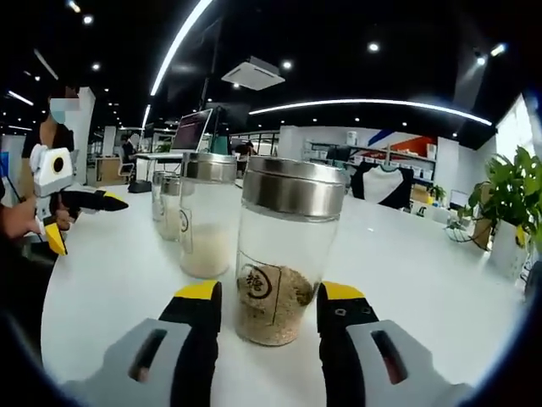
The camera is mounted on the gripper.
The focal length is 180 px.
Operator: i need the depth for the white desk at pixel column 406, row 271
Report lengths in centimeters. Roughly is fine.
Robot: 20 centimeters
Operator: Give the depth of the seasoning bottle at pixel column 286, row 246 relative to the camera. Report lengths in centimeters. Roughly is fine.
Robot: 8 centimeters
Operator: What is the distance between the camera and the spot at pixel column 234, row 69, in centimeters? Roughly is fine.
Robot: 249 centimeters
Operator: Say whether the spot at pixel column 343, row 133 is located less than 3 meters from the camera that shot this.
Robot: no
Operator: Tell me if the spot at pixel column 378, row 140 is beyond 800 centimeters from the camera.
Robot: no
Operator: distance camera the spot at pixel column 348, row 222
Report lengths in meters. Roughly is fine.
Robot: 0.44 meters
